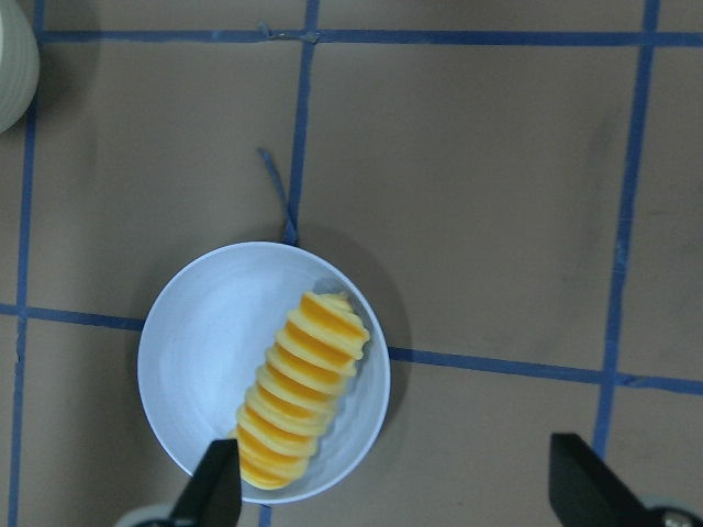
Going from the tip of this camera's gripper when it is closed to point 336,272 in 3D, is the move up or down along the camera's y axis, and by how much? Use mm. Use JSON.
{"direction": "up", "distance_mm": 51}

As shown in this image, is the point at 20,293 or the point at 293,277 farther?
the point at 20,293

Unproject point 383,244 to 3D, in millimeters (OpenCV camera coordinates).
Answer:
(23, -15, 391)

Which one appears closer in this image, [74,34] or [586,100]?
[586,100]

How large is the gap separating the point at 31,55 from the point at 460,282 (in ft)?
1.233

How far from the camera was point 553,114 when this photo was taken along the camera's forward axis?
0.365m

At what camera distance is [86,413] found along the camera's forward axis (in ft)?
1.454

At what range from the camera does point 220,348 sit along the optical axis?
418mm

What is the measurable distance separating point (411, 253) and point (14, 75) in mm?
326

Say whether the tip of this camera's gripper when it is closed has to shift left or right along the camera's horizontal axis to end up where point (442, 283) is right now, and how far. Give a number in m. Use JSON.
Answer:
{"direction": "right", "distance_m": 0.055}

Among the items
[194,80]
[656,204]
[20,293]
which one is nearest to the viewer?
[656,204]

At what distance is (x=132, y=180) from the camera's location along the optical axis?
42.6 cm

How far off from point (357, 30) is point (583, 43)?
0.163 meters

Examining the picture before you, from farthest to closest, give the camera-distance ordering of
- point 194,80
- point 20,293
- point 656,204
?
point 20,293 → point 194,80 → point 656,204

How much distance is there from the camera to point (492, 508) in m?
0.385

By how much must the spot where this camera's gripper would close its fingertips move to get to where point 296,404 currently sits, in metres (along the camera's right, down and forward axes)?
(-0.053, 0.042, 0.201)

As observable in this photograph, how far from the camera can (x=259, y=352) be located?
16.22 inches

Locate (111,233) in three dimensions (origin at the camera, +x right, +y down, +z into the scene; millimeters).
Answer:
(-205, -26, 432)

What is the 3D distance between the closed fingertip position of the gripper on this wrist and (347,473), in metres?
0.235

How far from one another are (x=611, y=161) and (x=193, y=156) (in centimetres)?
31.7

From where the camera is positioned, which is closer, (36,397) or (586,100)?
(586,100)

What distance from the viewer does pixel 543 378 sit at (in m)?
0.374

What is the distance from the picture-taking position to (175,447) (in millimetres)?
403

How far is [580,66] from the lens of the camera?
14.17 inches

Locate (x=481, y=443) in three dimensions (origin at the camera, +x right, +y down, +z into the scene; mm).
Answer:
(96, 135, 385)

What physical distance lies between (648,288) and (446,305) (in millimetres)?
141

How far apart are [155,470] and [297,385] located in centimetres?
17.4
